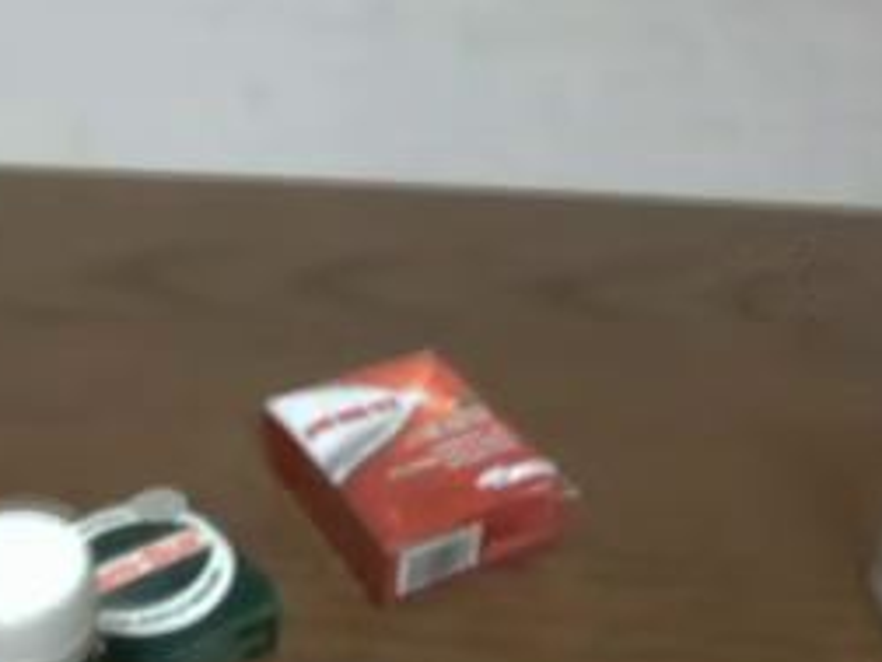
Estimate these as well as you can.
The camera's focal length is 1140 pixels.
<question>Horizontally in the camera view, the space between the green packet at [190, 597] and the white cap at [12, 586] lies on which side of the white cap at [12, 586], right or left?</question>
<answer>Right.</answer>
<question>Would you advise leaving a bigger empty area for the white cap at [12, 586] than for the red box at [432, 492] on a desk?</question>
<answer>No.</answer>
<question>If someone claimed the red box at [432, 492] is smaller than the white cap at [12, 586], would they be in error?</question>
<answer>Yes.</answer>
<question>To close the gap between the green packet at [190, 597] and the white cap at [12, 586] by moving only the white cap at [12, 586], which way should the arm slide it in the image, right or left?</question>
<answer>Right.</answer>
